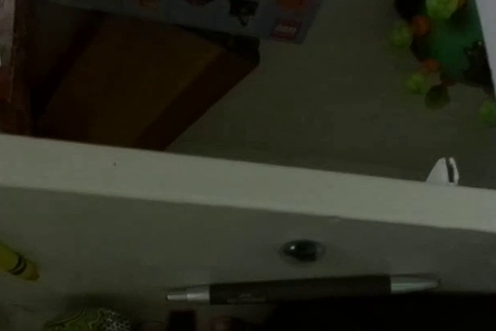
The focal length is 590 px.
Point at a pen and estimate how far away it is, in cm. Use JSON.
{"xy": [280, 291], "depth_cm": 29.6}
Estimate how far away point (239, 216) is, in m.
0.230
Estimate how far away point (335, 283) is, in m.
0.294
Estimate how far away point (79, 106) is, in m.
0.575
